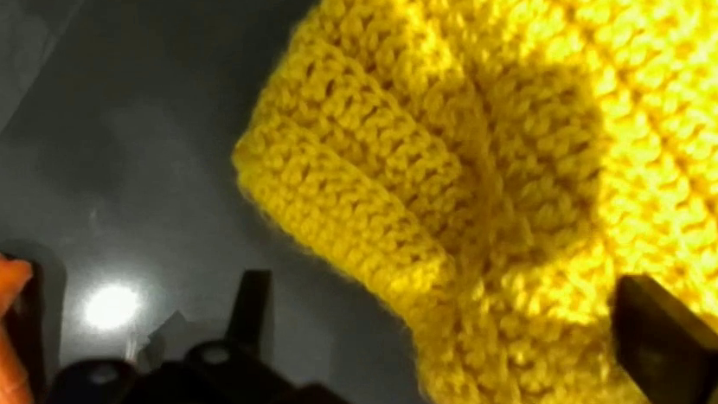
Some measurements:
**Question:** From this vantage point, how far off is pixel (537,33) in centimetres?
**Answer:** 16.6 cm

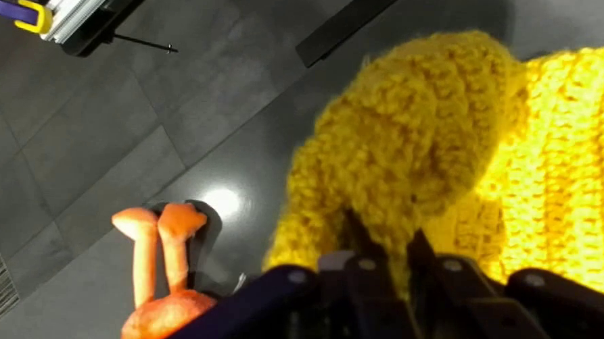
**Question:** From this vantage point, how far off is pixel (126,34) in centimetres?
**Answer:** 153.9 cm

